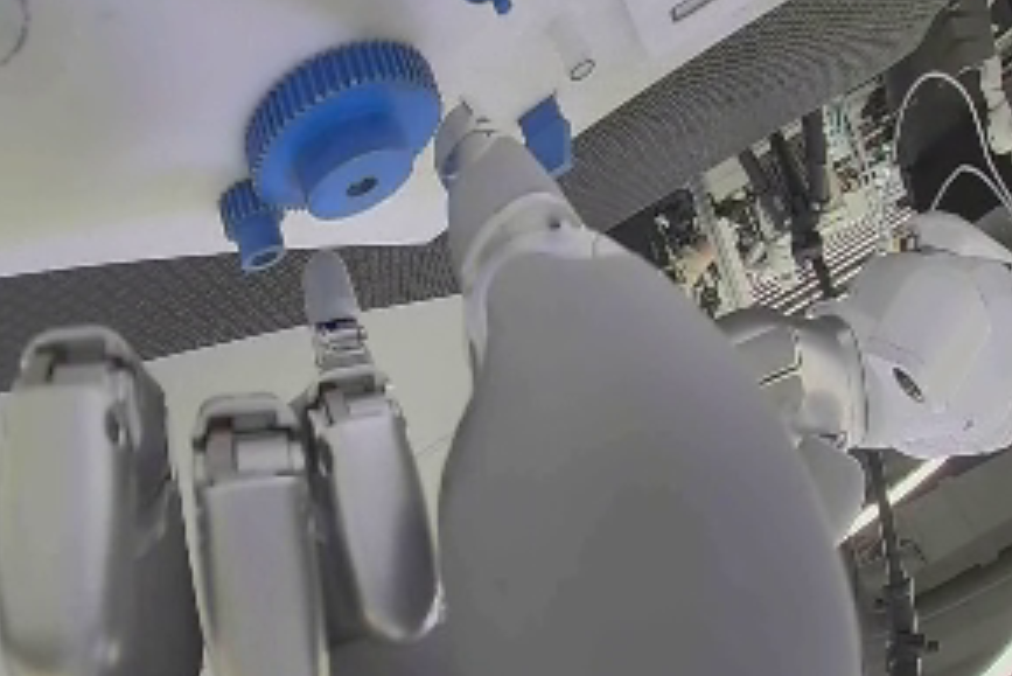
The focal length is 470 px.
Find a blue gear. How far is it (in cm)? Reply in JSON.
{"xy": [337, 134], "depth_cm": 12.5}
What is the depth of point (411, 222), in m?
0.267
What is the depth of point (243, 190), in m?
0.145
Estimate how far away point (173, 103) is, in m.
0.098
